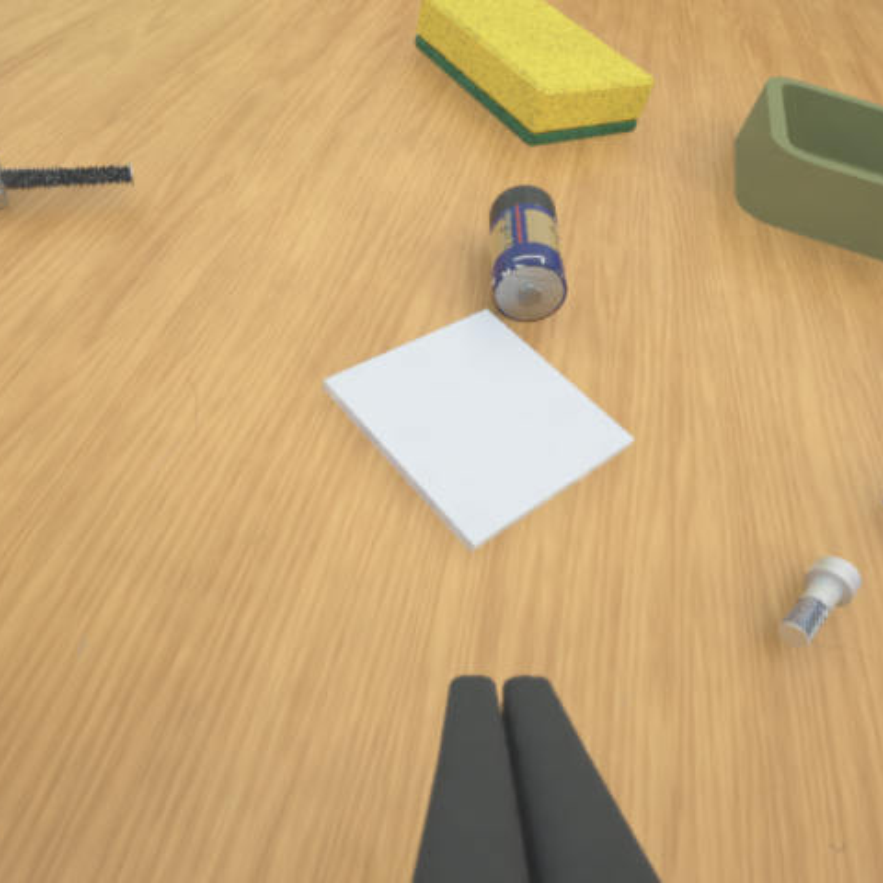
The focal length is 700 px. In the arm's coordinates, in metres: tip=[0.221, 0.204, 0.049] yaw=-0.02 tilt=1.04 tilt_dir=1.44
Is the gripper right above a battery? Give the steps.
Battery: pixel (527, 254)
Spot straight below the gripper: (420, 805)
Offset right in the image ≈ 0.031 m
Offset up in the image ≈ 0.166 m
Image right, in the arm's axes = (cos(yaw), sin(yaw)) = (cos(-0.02), sin(-0.02)) = (1.000, -0.020)
Image up, in the arm's axes = (-sin(yaw), cos(yaw)) = (0.020, 1.000)
Move = offset right · image right + offset up · image up = 0.031 · (1.000, -0.020) + 0.166 · (0.020, 1.000) = (0.034, 0.165) m
Goal = tip + move = (0.221, 0.204) + (0.034, 0.165) = (0.255, 0.369) m
Distance to move = √(0.034² + 0.165²) = 0.168 m
Lined up (within 0.02 m)? 0.168 ≥ 0.02, so no
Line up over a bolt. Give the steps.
Bolt: pixel (819, 598)
Spot straight below the gripper: (420, 805)
Offset right in the image ≈ 0.105 m
Offset up in the image ≈ 0.053 m
Image right, in the arm's axes = (cos(yaw), sin(yaw)) = (cos(-0.02), sin(-0.02)) = (1.000, -0.020)
Image up, in the arm's axes = (-sin(yaw), cos(yaw)) = (0.020, 1.000)
Move = offset right · image right + offset up · image up = 0.105 · (1.000, -0.020) + 0.053 · (0.020, 1.000) = (0.106, 0.051) m
Goal = tip + move = (0.221, 0.204) + (0.106, 0.051) = (0.327, 0.255) m
Distance to move = √(0.106² + 0.051²) = 0.118 m
Lined up already (within 0.02 m)? 0.118 ≥ 0.02, so no
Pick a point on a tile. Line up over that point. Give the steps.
Tile: pixel (477, 424)
Spot straight below the gripper: (420, 805)
Offset right in the image ≈ 0.016 m
Offset up in the image ≈ 0.105 m
Image right, in the arm's axes = (cos(yaw), sin(yaw)) = (cos(-0.02), sin(-0.02)) = (1.000, -0.020)
Image up, in the arm's axes = (-sin(yaw), cos(yaw)) = (0.020, 1.000)
Move = offset right · image right + offset up · image up = 0.016 · (1.000, -0.020) + 0.105 · (0.020, 1.000) = (0.018, 0.105) m
Goal = tip + move = (0.221, 0.204) + (0.018, 0.105) = (0.239, 0.309) m
Distance to move = √(0.018² + 0.105²) = 0.107 m
Lined up already (within 0.02 m)? 0.107 ≥ 0.02, so no
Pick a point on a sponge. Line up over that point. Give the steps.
Sponge: pixel (534, 68)
Spot straight below the gripper: (420, 805)
Offset right in the image ≈ 0.048 m
Offset up in the image ≈ 0.316 m
Image right, in the arm's axes = (cos(yaw), sin(yaw)) = (cos(-0.02), sin(-0.02)) = (1.000, -0.020)
Image up, in the arm's axes = (-sin(yaw), cos(yaw)) = (0.020, 1.000)
Move = offset right · image right + offset up · image up = 0.048 · (1.000, -0.020) + 0.316 · (0.020, 1.000) = (0.054, 0.315) m
Goal = tip + move = (0.221, 0.204) + (0.054, 0.315) = (0.275, 0.519) m
Distance to move = √(0.054² + 0.315²) = 0.320 m
Lined up already (within 0.02 m)? 0.320 ≥ 0.02, so no
